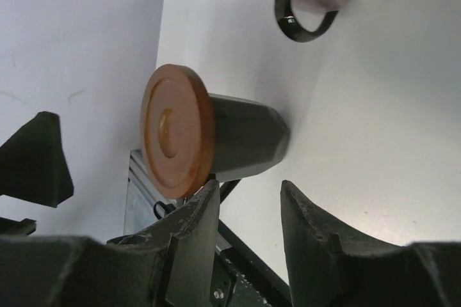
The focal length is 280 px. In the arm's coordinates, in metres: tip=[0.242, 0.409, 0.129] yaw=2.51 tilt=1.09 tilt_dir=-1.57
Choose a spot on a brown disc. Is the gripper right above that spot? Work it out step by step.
Brown disc: at (178, 121)
Spot straight below the gripper: (360, 164)
Gap right in the image ≈ -0.090 m
Gap up in the image ≈ 0.035 m
Image right, in the arm's axes = (cos(yaw), sin(yaw)) = (cos(2.51), sin(2.51)) = (-0.807, 0.590)
Image up, in the arm's axes = (-sin(yaw), cos(yaw)) = (-0.590, -0.807)
Move = gap right · image right + gap up · image up = -0.090 · (-0.807, 0.590) + 0.035 · (-0.590, -0.807) = (0.052, -0.081) m
New position = tip + move = (0.242, 0.409) + (0.052, -0.081) = (0.294, 0.328) m
Length of the move = √(0.052² + (-0.081)²) = 0.096 m
Lined up (within 0.02 m)? 0.096 ≥ 0.02, so no
